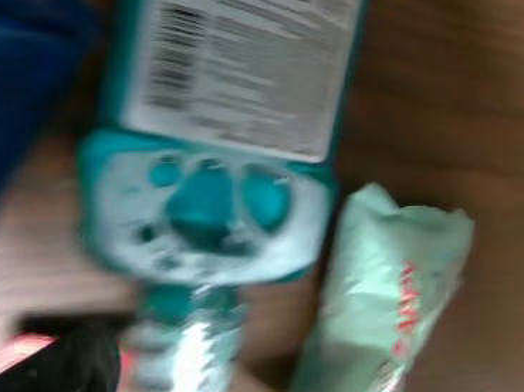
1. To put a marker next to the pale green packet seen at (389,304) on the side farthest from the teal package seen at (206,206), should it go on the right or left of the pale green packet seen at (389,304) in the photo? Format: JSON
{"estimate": "right"}
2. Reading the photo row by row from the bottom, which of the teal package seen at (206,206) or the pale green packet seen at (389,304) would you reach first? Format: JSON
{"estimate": "the pale green packet"}
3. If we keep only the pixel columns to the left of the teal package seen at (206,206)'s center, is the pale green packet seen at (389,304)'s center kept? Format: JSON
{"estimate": "no"}
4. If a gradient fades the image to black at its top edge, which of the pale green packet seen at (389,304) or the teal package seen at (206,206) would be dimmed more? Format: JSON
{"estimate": "the teal package"}
